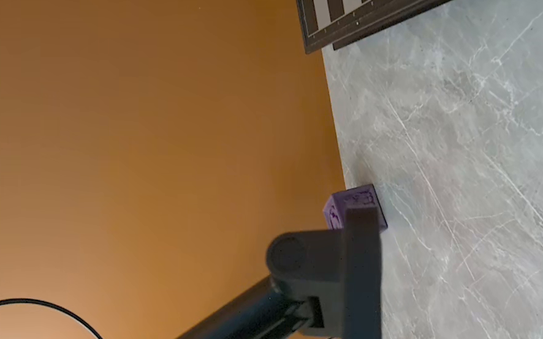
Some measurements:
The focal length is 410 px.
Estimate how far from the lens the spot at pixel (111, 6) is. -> 0.586m
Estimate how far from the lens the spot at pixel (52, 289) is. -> 0.597m
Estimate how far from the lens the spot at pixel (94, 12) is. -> 0.584m
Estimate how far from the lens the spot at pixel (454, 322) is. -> 0.366m
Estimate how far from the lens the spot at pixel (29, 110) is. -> 0.579m
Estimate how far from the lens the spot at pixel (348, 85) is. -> 0.505m
